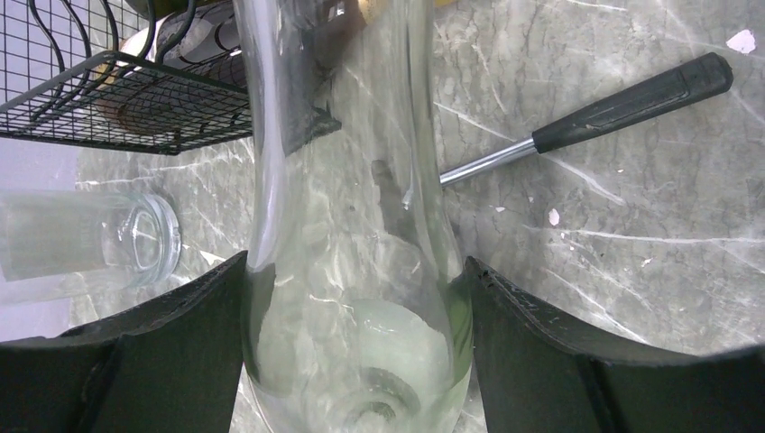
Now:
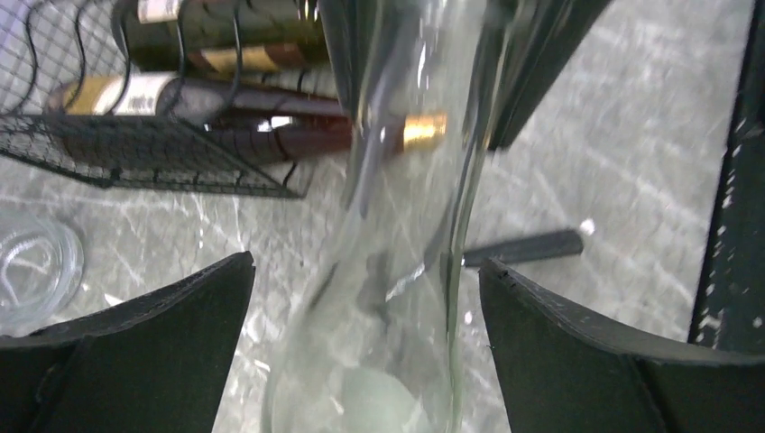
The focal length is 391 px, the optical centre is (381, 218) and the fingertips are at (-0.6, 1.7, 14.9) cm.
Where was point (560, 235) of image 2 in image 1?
[686, 70]
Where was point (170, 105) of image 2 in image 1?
[166, 49]
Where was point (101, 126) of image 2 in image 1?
[133, 92]
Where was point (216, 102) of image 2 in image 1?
[205, 28]
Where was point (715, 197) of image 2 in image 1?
out of view
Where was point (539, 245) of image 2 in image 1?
[650, 95]
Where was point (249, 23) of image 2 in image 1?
out of view
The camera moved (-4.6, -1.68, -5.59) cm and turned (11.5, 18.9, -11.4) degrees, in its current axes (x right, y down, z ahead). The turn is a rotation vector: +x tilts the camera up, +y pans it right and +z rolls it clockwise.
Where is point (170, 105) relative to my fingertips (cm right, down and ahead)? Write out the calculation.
In image 1: (166, 49)
Lens distortion: small
With the camera's turn undone = (166, 49) rotated by (-11.5, -18.9, 11.4) degrees = (26, 47)
Disparity in x = 26 − 170 = -144 px
Pixels from centre = 26 − 381 = -355 px
Depth = (focal length × move right − pixels from centre × move ahead) ÷ disparity = (391 × (-4.6) − (-355) × (-5.59)) ÷ (-144) = (-1798.6 − 1984.45) ÷ (-144) = -3783.05 ÷ (-144) = 26.3 cm
Right of the camera ≈ -14.4 cm
Down from the camera ≈ -7.7 cm
Offset = (right, down, depth) − fingertips = (-14.4, -7.7, 26.3) − (-0.6, 1.7, 14.9) = (-13.8, -9.4, 11.4) cm
Between the fingers? no
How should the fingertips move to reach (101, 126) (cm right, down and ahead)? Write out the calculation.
In image 1: (133, 92)
Lens distortion: small
With the camera's turn undone = (133, 92) rotated by (-11.5, -18.9, 11.4) degrees = (-42, 78)
Disparity in x = -42 − 101 = -143 px
Pixels from centre = -42 − 381 = -423 px
Depth = (focal length × move right − pixels from centre × move ahead) ÷ disparity = (391 × (-4.6) − (-423) × (-5.59)) ÷ (-143) = (-1798.6 − 2364.57) ÷ (-143) = -4163.17 ÷ (-143) = 29.1 cm
Right of the camera ≈ -21.2 cm
Down from the camera ≈ -7.0 cm
Offset = (right, down, depth) − fingertips = (-21.2, -7.0, 29.1) − (-0.6, 1.7, 14.9) = (-20.6, -8.7, 14.2) cm
Between the fingers? no
